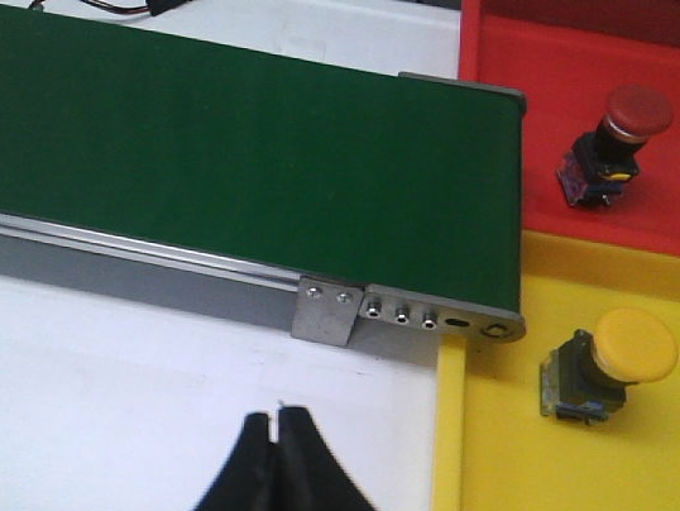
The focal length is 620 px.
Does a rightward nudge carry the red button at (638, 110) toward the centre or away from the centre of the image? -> away from the centre
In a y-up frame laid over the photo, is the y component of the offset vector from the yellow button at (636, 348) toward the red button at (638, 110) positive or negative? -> positive
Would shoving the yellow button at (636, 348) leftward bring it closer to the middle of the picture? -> yes
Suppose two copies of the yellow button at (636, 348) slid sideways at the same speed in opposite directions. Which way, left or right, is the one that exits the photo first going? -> right
